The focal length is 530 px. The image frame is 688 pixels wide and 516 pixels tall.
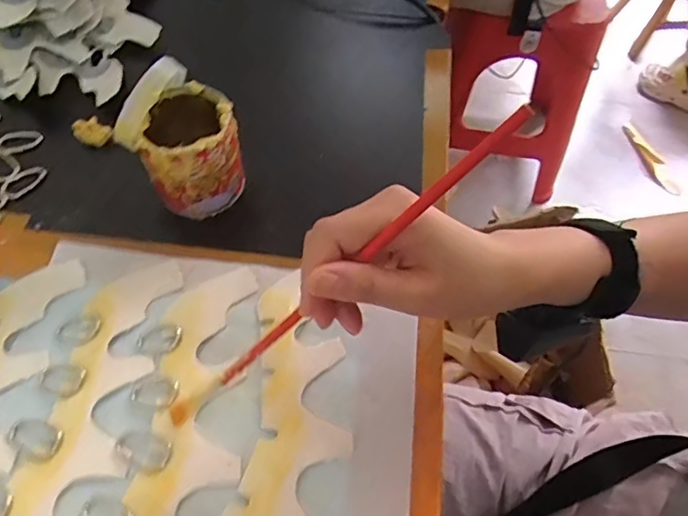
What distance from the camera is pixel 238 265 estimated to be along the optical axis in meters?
0.375

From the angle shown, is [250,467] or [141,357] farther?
[141,357]

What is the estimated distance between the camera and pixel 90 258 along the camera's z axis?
376 millimetres

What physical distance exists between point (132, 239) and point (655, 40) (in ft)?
6.201

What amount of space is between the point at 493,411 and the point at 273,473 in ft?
0.826

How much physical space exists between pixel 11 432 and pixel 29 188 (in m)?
0.195

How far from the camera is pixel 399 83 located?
0.585 metres

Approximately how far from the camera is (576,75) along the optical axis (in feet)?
3.692

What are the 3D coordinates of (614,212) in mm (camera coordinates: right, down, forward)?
(736, -123, 1450)

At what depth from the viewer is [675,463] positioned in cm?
41.6

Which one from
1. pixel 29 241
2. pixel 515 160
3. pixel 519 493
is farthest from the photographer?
pixel 515 160

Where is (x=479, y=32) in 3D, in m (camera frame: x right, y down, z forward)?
(0.278, -0.461, 1.091)

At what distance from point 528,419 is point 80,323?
0.379 metres

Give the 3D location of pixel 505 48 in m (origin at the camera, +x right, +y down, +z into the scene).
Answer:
(0.332, -0.430, 1.095)

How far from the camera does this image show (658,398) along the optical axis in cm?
116.9

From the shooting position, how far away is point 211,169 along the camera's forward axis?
0.365 metres

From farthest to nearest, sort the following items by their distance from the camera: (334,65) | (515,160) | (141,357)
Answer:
(515,160) > (334,65) > (141,357)

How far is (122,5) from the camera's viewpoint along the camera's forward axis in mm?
532

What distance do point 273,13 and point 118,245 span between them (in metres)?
0.335

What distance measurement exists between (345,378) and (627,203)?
1406 millimetres

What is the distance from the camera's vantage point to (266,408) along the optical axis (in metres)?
0.321

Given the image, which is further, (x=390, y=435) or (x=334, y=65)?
(x=334, y=65)

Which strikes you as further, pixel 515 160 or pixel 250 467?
pixel 515 160
